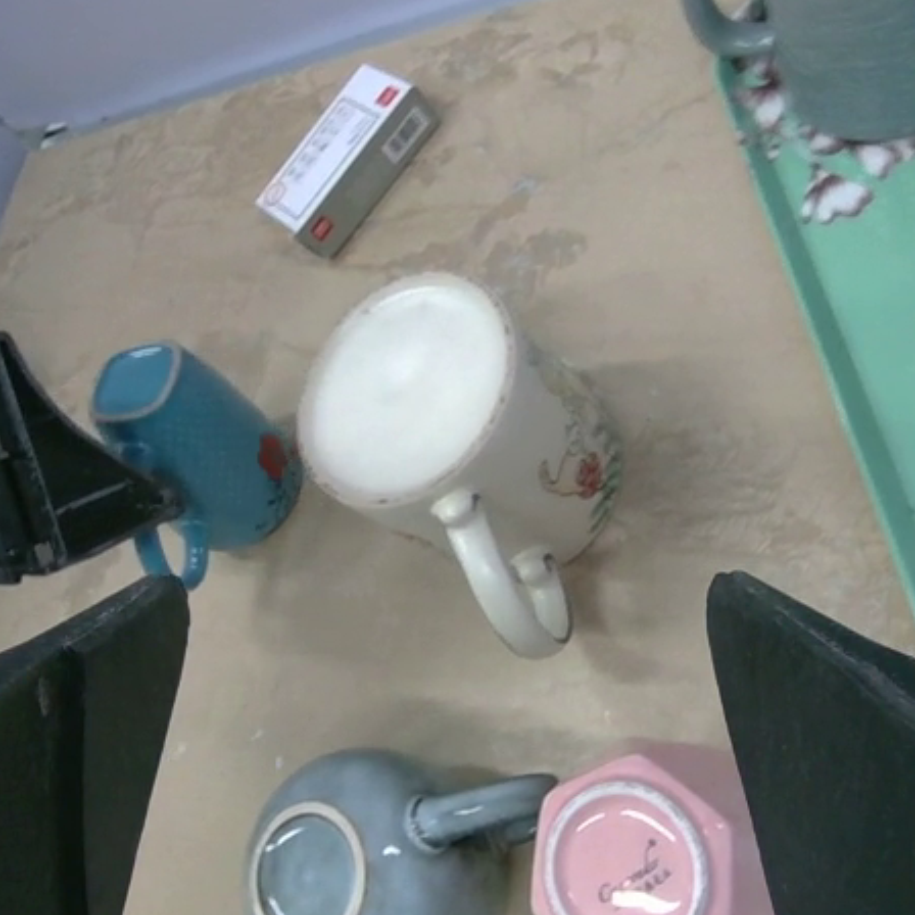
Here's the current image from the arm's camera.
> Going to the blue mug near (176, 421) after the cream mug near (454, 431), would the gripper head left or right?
Left
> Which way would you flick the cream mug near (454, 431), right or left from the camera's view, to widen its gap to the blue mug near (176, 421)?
Right
